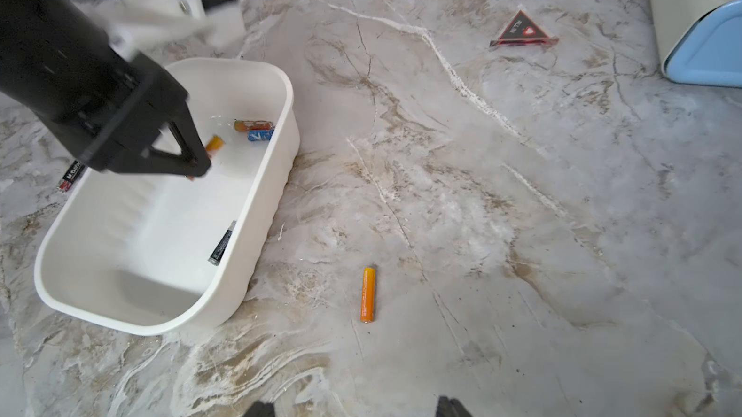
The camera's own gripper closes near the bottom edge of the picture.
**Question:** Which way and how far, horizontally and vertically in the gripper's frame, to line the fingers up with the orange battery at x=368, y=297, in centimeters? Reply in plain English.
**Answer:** The in-plane displacement from the gripper axis to the orange battery at x=368, y=297 amounts to 0.8 cm to the right and 7.1 cm down.

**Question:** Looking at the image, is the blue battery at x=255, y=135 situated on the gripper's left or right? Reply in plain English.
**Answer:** To line up with the blue battery at x=255, y=135, the gripper must shift left.

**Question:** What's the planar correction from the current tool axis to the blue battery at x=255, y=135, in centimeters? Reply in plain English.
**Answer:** In the tool frame, pointing the fingers straight at the blue battery at x=255, y=135 calls for a shift of 11.3 cm to the left and 2.6 cm up.

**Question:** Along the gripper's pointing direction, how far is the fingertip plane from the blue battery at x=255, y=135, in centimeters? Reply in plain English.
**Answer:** Depth-wise, along the approach, the blue battery at x=255, y=135 lies in front of the fingers by 29.0 cm.

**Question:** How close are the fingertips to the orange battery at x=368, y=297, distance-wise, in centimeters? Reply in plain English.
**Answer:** The orange battery at x=368, y=297 is located 16.5 cm from the end effector's fingertips.

